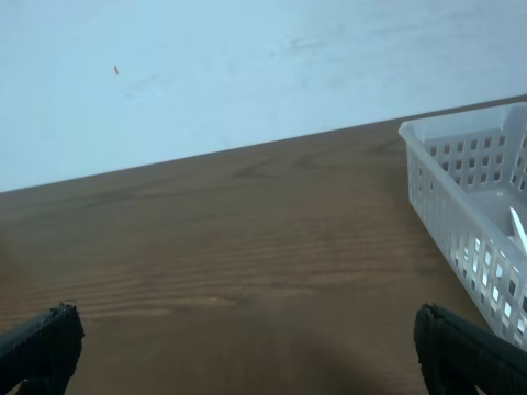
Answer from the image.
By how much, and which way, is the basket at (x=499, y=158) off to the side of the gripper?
27.0 centimetres to the right.

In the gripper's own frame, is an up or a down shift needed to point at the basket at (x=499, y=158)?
Down.

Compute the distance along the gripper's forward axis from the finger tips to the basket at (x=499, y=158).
About 28.5 centimetres.

